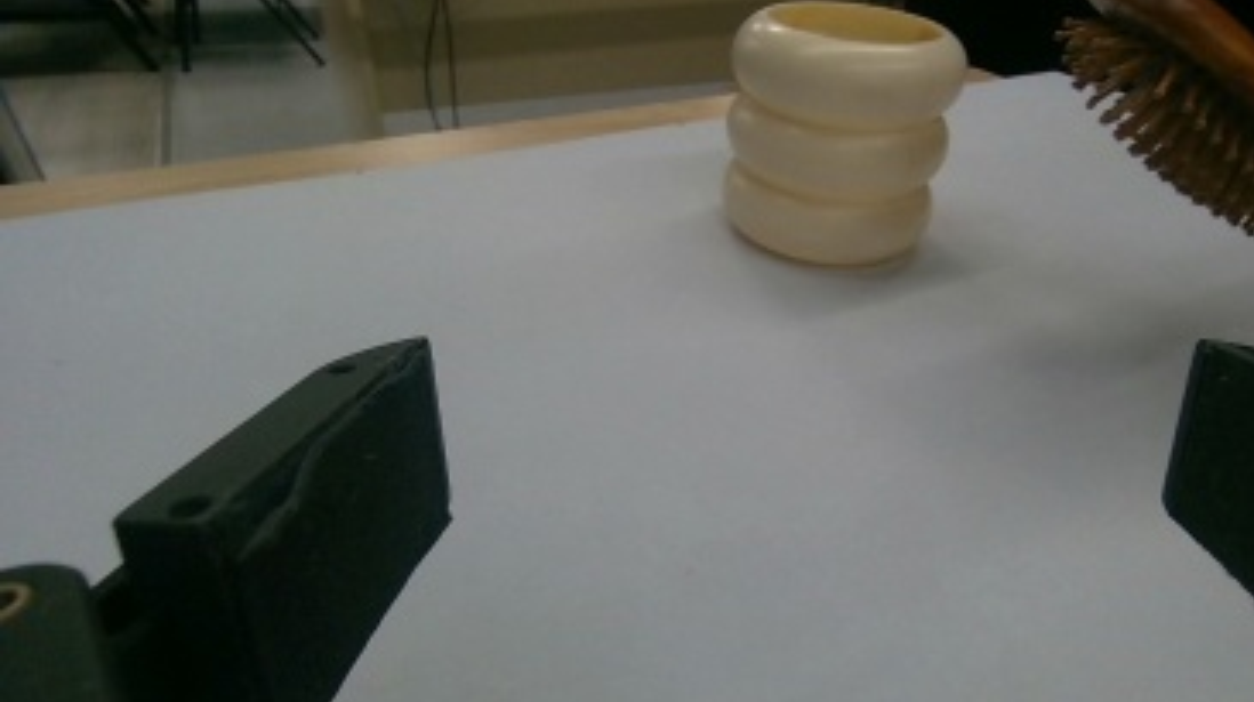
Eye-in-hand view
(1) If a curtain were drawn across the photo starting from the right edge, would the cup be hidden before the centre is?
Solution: yes
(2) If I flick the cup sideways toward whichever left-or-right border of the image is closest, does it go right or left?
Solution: right
